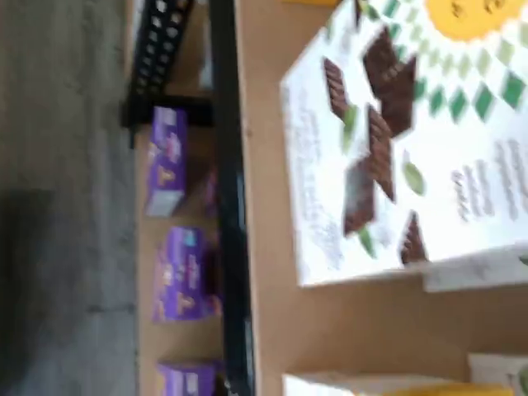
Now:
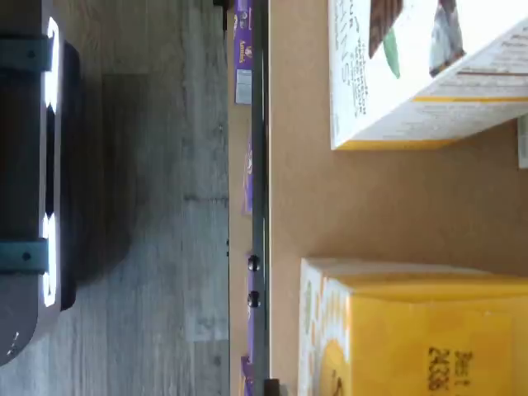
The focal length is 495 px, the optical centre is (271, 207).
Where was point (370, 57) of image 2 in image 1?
[344, 237]
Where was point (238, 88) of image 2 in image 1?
[154, 205]
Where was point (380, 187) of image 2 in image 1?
[336, 314]
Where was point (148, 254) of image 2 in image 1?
[49, 373]
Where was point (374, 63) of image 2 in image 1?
[348, 242]
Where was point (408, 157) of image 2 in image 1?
[353, 290]
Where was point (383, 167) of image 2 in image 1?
[336, 298]
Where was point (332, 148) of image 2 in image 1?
[300, 285]
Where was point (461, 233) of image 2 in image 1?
[393, 344]
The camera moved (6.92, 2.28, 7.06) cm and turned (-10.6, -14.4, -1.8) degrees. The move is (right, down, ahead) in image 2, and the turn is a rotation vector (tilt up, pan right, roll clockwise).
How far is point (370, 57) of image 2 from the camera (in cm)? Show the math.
Same point in image 1: (344, 237)
Lens distortion: small
Corrected for the turn = (344, 237) rotated by (10.6, 14.4, 1.8) degrees = (481, 148)
Disparity in x = 481 - 370 = 111 px
Pixels from centre = 481 - 271 = 210 px
Depth = (focal length · move right - pixels from centre · move ahead) / disparity = (495 · 6.92 - 210 · 7.06) / 111 = (3425.4 - 1482.6) / 111 = 1942.8 / 111 = 17.5 cm
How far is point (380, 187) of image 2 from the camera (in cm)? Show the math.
Same point in image 1: (336, 314)
Lens distortion: small
Corrected for the turn = (336, 314) rotated by (10.6, 14.4, 1.8) degrees = (465, 228)
Disparity in x = 465 - 380 = 85 px
Pixels from centre = 465 - 271 = 194 px
Depth = (focal length · move right - pixels from centre · move ahead) / disparity = (495 · 6.92 - 194 · 7.06) / 85 = (3425.4 - 1369.64) / 85 = 2055.76 / 85 = 24.2 cm
